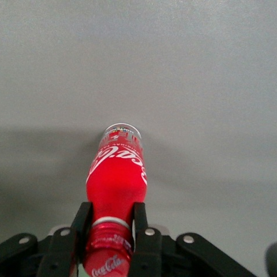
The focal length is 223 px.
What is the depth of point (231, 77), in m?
0.265
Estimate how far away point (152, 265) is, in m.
0.077
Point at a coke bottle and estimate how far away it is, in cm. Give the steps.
Pixel: (116, 179)
Opposite edges: (88, 199), (144, 201)
Apparent size = √((144 - 88)² + (201 - 199)²) = 56 px
True size ≈ 4.1 cm
Distance from the camera = focal length · true size / apparent size = 223 · 4.1 / 56 = 16.3 cm
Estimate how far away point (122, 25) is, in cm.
24.6
